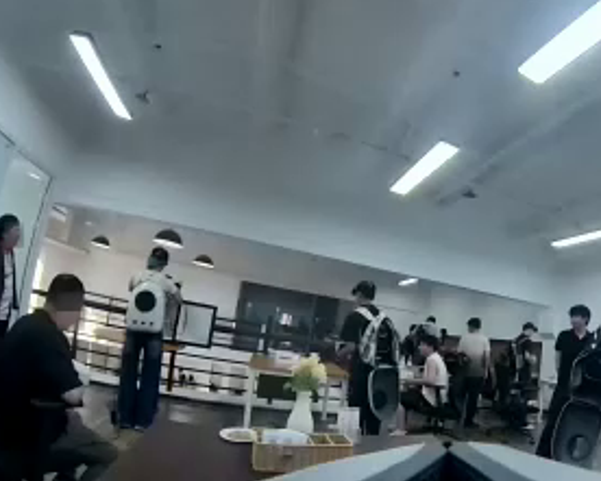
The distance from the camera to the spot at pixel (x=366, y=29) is 278 centimeters.
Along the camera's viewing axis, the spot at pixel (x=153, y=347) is 308 centimeters out.
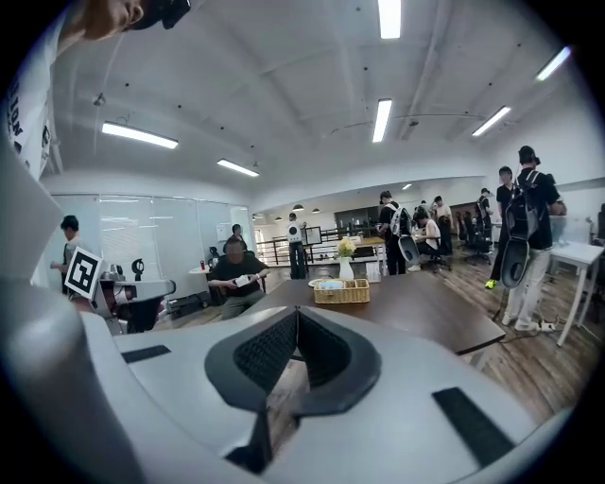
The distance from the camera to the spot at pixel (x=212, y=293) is 263 centimeters.
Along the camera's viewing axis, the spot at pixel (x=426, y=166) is 291 centimeters out.
